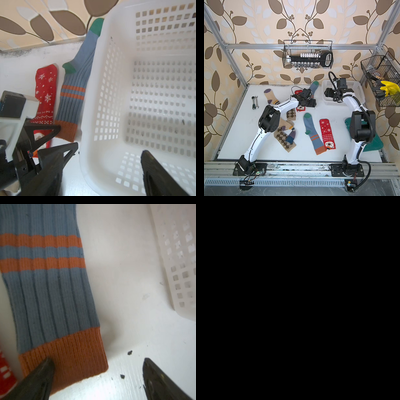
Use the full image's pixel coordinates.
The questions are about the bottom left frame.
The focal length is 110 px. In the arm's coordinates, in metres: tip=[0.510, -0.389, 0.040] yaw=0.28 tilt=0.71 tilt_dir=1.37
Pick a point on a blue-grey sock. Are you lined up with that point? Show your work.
Blue-grey sock: at (46, 288)
Spot straight below the gripper: (95, 360)
Error right in the picture ≈ -0.045 m
Error up in the picture ≈ 0.061 m
Picture right, in the arm's axes = (cos(yaw), sin(yaw)) = (cos(0.28), sin(0.28)) = (0.961, 0.276)
Picture up, in the arm's axes = (-sin(yaw), cos(yaw)) = (-0.276, 0.961)
Move = error right * picture right + error up * picture up = -0.045 * (0.961, 0.276) + 0.061 * (-0.276, 0.961) = (-0.060, 0.046) m
Target = tip + move = (0.510, -0.389) + (-0.060, 0.046) = (0.450, -0.343) m
Length of the move = sqrt((-0.060)^2 + 0.046^2) = 0.076 m
Lined up (within 0.02 m)? 0.076 >= 0.02, so no
